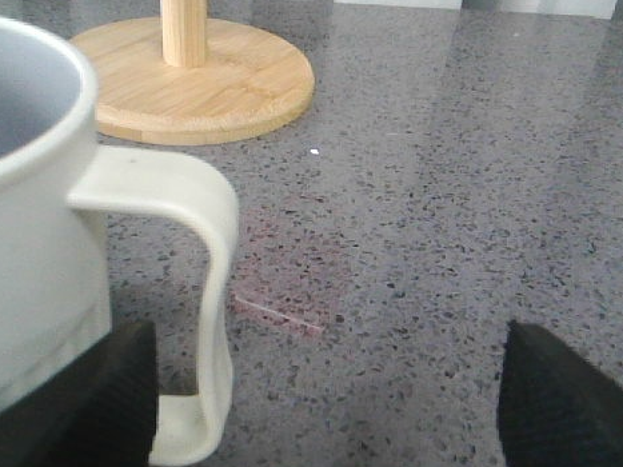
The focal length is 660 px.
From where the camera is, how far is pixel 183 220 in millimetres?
114

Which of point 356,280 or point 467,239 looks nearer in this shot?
point 356,280

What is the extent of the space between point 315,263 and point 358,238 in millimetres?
23

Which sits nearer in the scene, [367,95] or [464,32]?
[367,95]

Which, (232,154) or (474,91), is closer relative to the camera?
(232,154)

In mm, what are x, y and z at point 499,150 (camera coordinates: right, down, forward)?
(91, -40, 314)

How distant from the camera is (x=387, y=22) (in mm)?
444

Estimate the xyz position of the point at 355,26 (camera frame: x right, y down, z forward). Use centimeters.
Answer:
(2.9, -13.8, 43.4)

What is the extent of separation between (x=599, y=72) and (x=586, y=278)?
21.7cm

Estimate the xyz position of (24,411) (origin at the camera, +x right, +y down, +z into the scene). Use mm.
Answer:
(-36, 22, 84)

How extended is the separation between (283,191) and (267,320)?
0.246ft

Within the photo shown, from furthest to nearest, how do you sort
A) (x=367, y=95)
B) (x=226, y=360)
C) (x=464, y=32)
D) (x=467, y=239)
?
(x=464, y=32) > (x=367, y=95) > (x=467, y=239) > (x=226, y=360)

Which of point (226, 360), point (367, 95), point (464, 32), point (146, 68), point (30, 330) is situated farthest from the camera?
point (464, 32)

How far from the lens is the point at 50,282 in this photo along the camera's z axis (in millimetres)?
115

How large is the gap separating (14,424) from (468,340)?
156 mm

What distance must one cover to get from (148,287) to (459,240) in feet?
0.383

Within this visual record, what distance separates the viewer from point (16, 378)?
11.8 cm

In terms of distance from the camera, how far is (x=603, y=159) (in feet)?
1.033

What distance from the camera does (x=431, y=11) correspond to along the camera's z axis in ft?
1.540

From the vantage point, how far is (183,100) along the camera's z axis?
0.993 ft

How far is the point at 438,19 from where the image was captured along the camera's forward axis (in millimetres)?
458

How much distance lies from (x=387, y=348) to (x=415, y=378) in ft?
0.044

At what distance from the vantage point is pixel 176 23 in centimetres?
32.3
